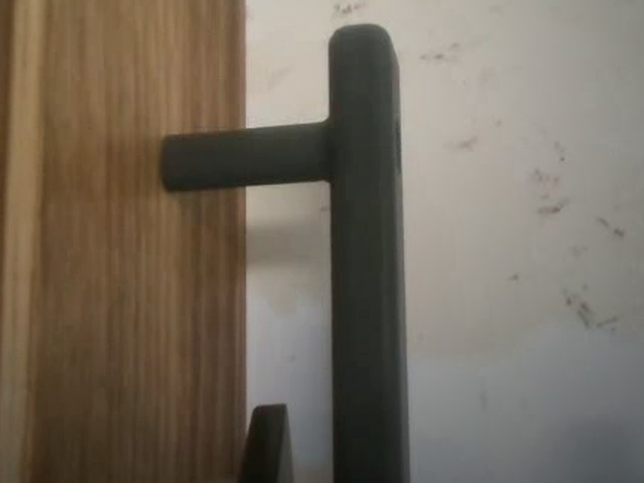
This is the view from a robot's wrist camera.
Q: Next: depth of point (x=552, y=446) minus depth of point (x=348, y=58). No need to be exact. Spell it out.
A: four centimetres
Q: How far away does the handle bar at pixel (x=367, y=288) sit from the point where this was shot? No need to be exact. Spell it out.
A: nineteen centimetres
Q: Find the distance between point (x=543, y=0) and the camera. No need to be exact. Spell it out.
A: twenty-seven centimetres
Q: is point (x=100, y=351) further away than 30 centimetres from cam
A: no
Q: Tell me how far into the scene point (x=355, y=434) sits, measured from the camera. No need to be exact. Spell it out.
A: nineteen centimetres
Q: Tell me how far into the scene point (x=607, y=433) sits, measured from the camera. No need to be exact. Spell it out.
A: twenty-four centimetres
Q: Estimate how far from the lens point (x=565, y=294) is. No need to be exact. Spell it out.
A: twenty-five centimetres
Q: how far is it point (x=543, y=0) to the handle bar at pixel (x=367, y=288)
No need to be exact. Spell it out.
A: twelve centimetres
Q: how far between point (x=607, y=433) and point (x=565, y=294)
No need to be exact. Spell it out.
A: four centimetres
